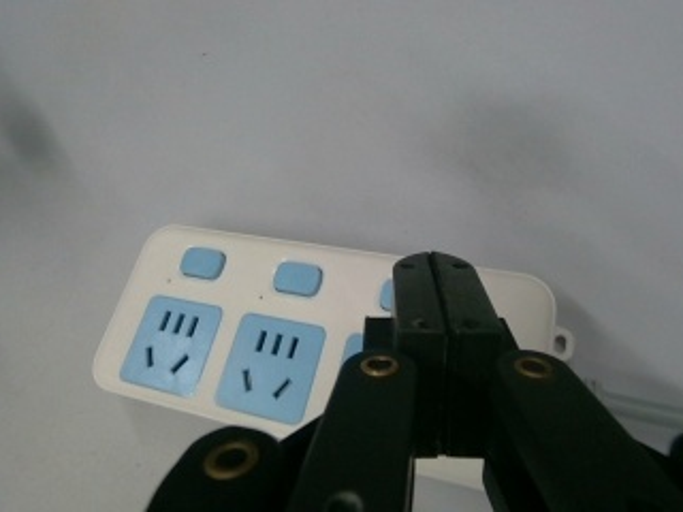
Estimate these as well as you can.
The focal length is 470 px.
Depth estimate for the power strip at x=248, y=331, please. Use centimeters. Return JSON. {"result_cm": 17.4}
Which of pixel x=218, y=178 and pixel x=321, y=353 is at the front, depth-wise? Return JSON. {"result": "pixel x=321, y=353"}
Of pixel x=592, y=244 and pixel x=180, y=184, which has the smaller depth? Return JSON. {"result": "pixel x=592, y=244"}
How far is the power strip at x=248, y=331 away from pixel x=321, y=353? Use centimeters. Return JSON. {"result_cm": 3.0}
Can you measure pixel x=52, y=48 to pixel x=176, y=395? Use centimeters. Return JSON. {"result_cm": 29.1}
Pixel x=77, y=272 or pixel x=52, y=48: which one is farther away from the camera? Return JSON. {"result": "pixel x=52, y=48"}
